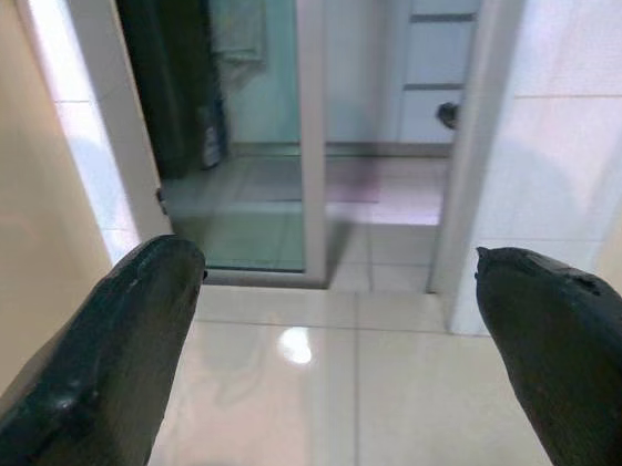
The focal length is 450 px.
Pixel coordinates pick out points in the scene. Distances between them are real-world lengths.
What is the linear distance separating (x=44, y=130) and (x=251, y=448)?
677 mm

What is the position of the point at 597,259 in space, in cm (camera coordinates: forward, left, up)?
(84.3, -52.6, -4.8)

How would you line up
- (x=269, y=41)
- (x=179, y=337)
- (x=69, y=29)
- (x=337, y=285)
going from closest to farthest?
(x=179, y=337)
(x=69, y=29)
(x=269, y=41)
(x=337, y=285)

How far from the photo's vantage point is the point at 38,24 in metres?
0.694

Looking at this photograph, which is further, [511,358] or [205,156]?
[205,156]

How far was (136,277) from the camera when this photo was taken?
7.5 cm

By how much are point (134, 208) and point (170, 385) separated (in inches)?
35.62

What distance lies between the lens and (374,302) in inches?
43.57

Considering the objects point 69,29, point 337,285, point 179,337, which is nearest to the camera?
point 179,337

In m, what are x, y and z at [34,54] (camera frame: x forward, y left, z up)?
(0.719, 0.452, 0.292)

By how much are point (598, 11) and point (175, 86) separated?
751 millimetres

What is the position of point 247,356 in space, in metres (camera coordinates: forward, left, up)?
(0.996, 0.139, -0.271)

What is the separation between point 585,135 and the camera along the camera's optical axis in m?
0.718

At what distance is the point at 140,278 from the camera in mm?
75

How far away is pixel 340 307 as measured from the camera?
1.102 meters

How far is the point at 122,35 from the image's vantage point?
840 mm

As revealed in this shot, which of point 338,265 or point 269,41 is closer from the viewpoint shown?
point 269,41

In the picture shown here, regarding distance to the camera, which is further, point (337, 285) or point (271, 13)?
point (337, 285)

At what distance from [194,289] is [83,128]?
0.827m

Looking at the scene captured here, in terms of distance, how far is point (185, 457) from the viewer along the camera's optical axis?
0.833 m

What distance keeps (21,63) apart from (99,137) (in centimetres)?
16.5

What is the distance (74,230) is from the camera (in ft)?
2.814

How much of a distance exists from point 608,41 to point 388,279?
0.695 meters
